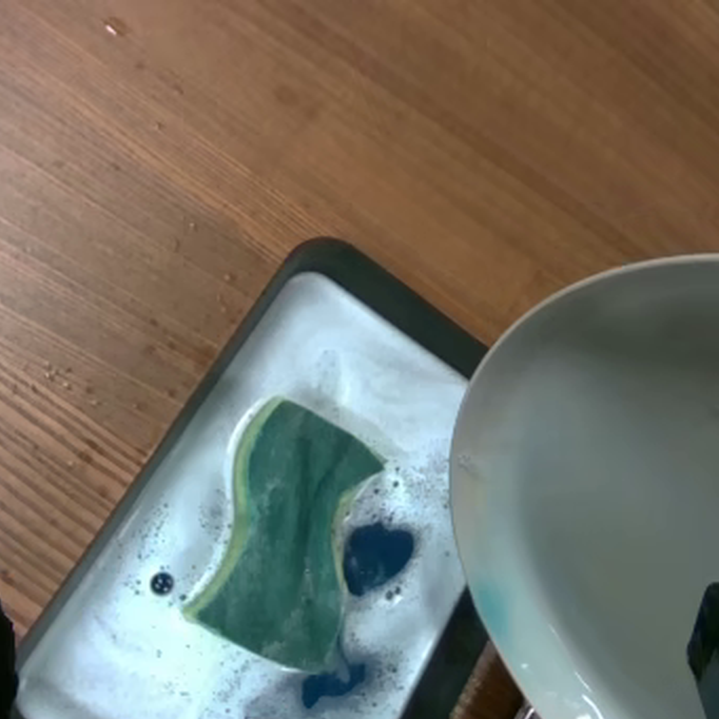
Do I correct left or right to get aligned with the green sponge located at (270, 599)?
A: left B: right
A

How much more forward travel do the fingers need to be level with the green sponge?
A: 47 cm B: 29 cm C: 18 cm
C

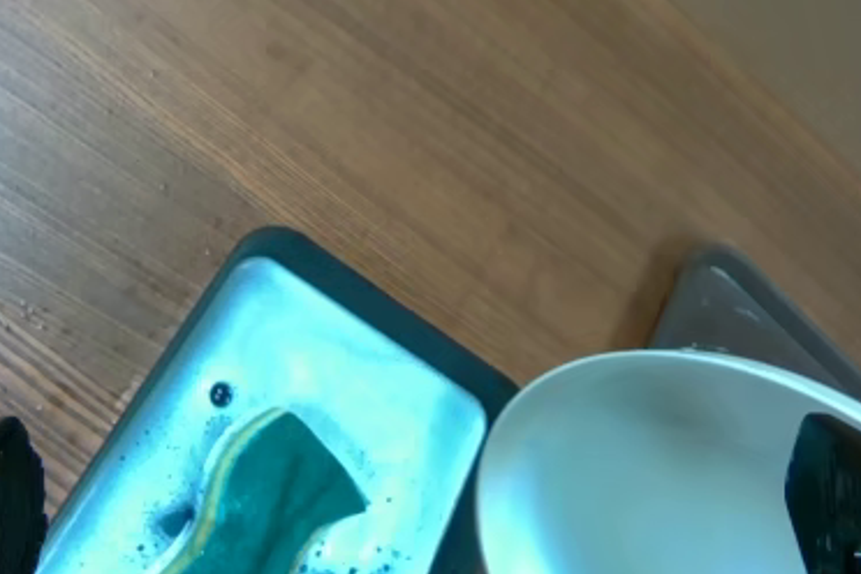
Do I correct left or right to get aligned with the green sponge?
A: right B: left
B

How much more forward travel do the fingers need to be level with the green sponge?
A: 20 cm B: 11 cm C: 36 cm
A

